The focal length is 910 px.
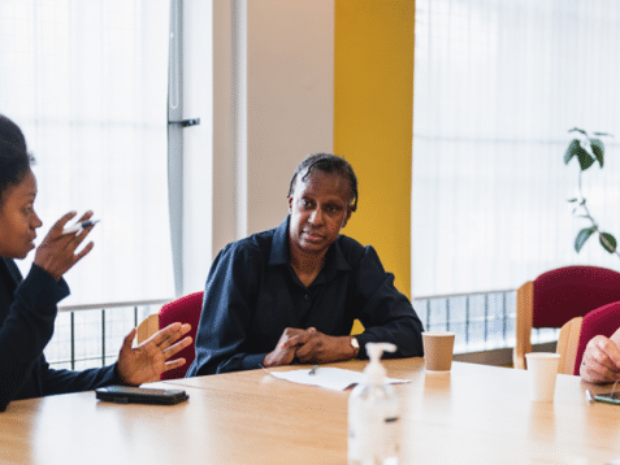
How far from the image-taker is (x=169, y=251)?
379 cm

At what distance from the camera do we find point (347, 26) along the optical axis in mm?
4204

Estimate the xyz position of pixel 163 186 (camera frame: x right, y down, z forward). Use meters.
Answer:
(-0.60, -0.19, 3.79)

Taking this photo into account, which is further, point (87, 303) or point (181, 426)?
point (87, 303)

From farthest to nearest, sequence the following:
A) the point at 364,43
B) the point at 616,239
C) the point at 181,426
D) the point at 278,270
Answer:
the point at 616,239, the point at 364,43, the point at 278,270, the point at 181,426

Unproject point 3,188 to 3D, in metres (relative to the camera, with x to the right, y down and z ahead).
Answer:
(-0.64, -0.09, 1.95)

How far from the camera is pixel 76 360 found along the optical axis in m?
3.63

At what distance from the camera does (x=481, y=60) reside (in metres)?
4.84

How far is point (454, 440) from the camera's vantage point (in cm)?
153

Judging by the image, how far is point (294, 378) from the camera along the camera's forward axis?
2.12m

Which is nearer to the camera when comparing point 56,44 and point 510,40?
point 56,44

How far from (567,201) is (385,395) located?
4405mm

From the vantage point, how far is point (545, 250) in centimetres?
523

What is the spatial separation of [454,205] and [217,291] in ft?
8.00

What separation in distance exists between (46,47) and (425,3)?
195 cm

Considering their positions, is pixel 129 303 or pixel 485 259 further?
pixel 485 259

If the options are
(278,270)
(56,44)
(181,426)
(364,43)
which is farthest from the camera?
(364,43)

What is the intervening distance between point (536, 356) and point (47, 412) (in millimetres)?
965

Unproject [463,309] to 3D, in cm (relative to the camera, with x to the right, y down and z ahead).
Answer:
(84, 43, 498)

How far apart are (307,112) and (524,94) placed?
5.62 ft

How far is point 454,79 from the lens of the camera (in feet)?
15.5

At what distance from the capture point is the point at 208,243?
3.76 metres

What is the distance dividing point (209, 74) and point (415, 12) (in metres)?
1.28
